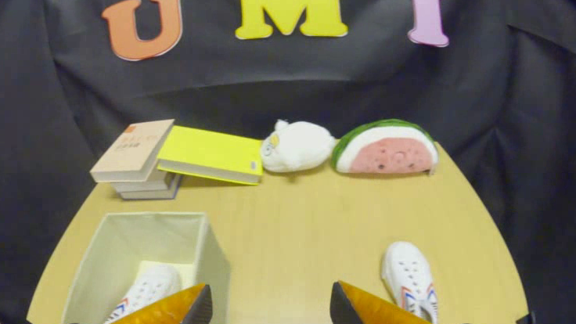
How wide is the white plush at x=297, y=149, so I know how far to open the claw? [millimetres] -> 178 mm.
Of the shoe at x=408, y=279 and the yellow-covered book, which sits deeper in the scene? -> The yellow-covered book.
Could you work out the distance between the shoe at x=408, y=279 and the yellow-covered book at x=210, y=154? [millimetres] -> 536 mm.
Which one is more distant from the lens: the storage box or the white plush at x=297, y=149? -> The white plush.
